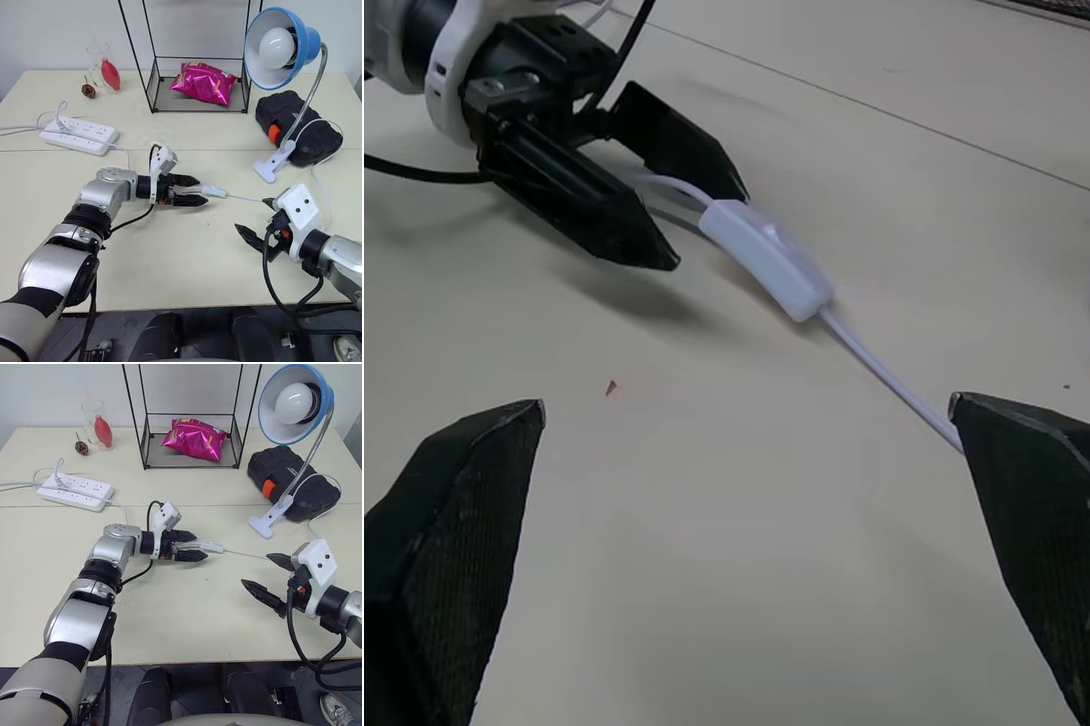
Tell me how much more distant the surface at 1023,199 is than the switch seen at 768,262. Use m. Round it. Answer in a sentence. In this image, the surface at 1023,199 is behind the switch seen at 768,262 by roughly 0.06 m.
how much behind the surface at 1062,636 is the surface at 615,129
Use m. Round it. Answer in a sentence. Subtracting the depth of the surface at 1062,636 from that of the surface at 615,129 gives 0.19 m.
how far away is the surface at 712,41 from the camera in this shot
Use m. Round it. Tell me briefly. The scene depth at the surface at 712,41 is 0.38 m.
